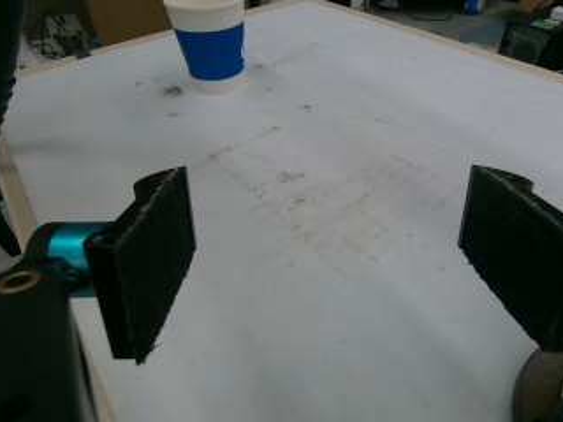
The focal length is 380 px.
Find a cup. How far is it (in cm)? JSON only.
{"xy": [204, 20], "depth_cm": 36.3}
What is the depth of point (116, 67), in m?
0.485
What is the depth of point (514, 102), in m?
0.387
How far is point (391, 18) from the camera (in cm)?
272.0
